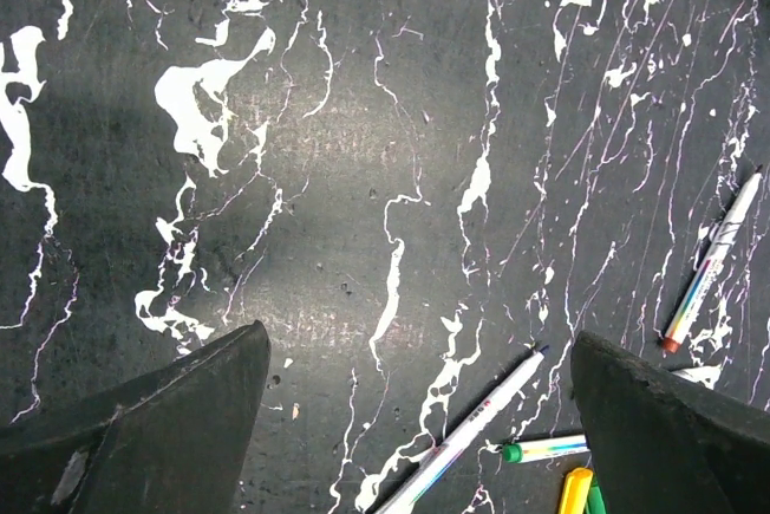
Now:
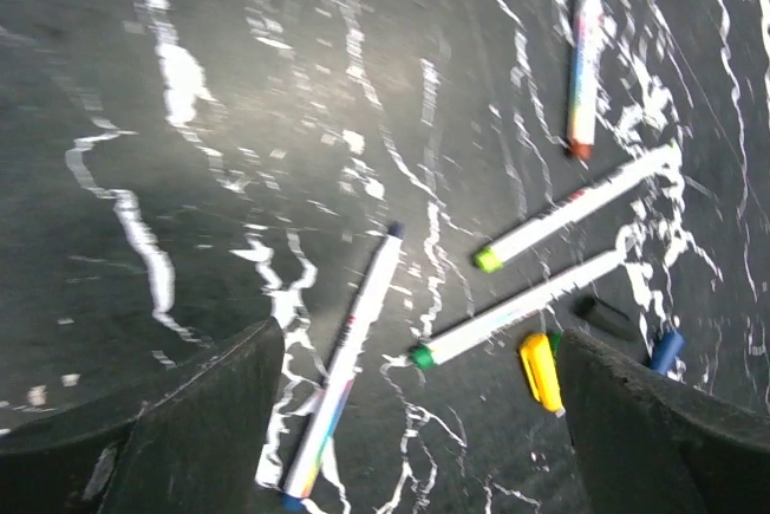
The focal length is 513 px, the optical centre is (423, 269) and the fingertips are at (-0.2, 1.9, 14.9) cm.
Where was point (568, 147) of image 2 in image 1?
[662, 340]
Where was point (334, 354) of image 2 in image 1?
[461, 424]
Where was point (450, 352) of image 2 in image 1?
[527, 457]
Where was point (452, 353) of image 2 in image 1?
[527, 459]
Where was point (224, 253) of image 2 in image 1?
[435, 316]
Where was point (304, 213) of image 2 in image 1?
[496, 310]
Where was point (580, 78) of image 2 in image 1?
[692, 296]
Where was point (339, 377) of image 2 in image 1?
[458, 443]
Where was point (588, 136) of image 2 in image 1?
[681, 338]
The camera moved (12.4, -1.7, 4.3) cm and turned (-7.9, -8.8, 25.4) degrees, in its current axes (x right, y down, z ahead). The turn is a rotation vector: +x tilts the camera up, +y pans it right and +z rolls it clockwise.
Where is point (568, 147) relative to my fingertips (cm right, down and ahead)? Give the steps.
In image 1: (662, 340)
Lens distortion: small
With the camera's turn undone = (662, 340) rotated by (7.9, 8.8, -25.4) degrees = (758, 136)
Parallax in x = 758 − 568 = 190 px
Pixels from centre = 758 − 423 = 335 px
Depth = (focal length × move right − pixels from centre × move ahead) ÷ parallax = (513 × 12.4 − 335 × 4.3) ÷ 190 = (6361.2 − 1440.5) ÷ 190 = 4920.7 ÷ 190 = 25.9 cm
Right of the camera = (x − centre x) × depth ÷ focal length = (568 − 423) × 25.9 ÷ 513 = 7.3 cm
Down from the camera = (y − centre y) × depth ÷ focal length = (147 − 269) × 25.9 ÷ 513 = -6.2 cm
Offset = (right, down, depth) − fingertips = (7.3, -6.2, 25.9) − (-0.2, 1.9, 14.9) = (7.5, -8.1, 11.0) cm
Between the fingers? no
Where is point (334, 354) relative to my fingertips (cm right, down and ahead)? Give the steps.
In image 1: (461, 424)
Lens distortion: small
With the camera's turn undone = (461, 424) rotated by (7.9, 8.8, -25.4) degrees = (586, 307)
Parallax in x = 586 − 334 = 252 px
Pixels from centre = 586 − 423 = 163 px
Depth = (focal length × move right − pixels from centre × move ahead) ÷ parallax = (513 × 12.4 − 163 × 4.3) ÷ 252 = (6361.2 − 700.9) ÷ 252 = 5660.3 ÷ 252 = 22.5 cm
Right of the camera = (x − centre x) × depth ÷ focal length = (334 − 423) × 22.5 ÷ 513 = -3.9 cm
Down from the camera = (y − centre y) × depth ÷ focal length = (354 − 269) × 22.5 ÷ 513 = 3.7 cm
Offset = (right, down, depth) − fingertips = (-3.9, 3.7, 22.5) − (-0.2, 1.9, 14.9) = (-3.7, 1.8, 7.6) cm
Between the fingers? no
